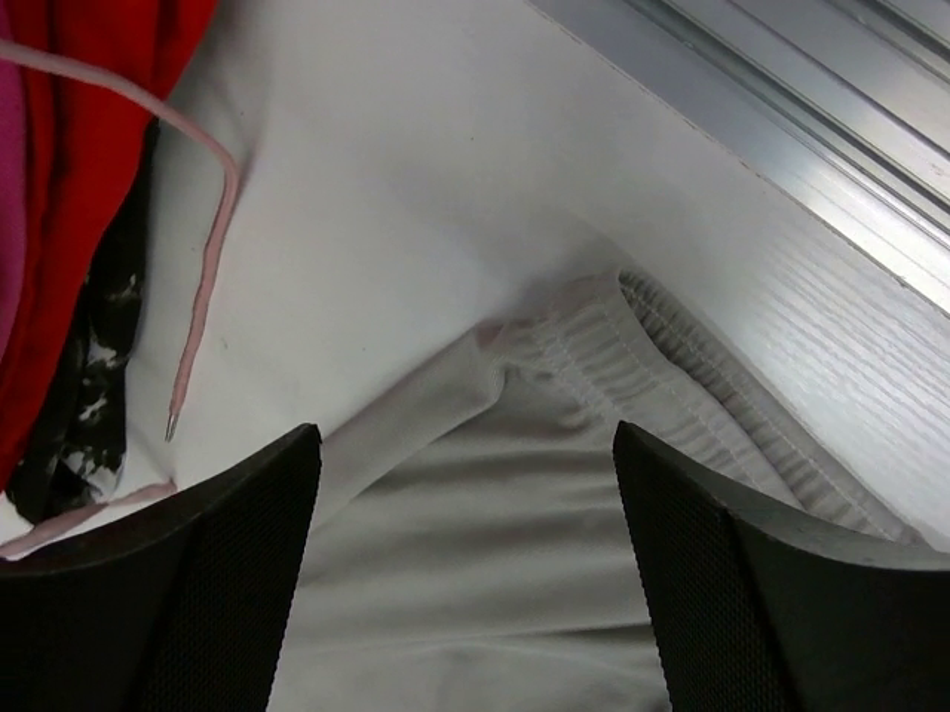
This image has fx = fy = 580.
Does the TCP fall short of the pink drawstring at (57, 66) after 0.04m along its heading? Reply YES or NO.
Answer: YES
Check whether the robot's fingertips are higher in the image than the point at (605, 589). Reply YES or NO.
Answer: YES
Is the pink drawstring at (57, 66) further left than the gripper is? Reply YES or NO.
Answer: YES
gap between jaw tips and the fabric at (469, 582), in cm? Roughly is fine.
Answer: 11
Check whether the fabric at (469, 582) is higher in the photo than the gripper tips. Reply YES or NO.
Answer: NO
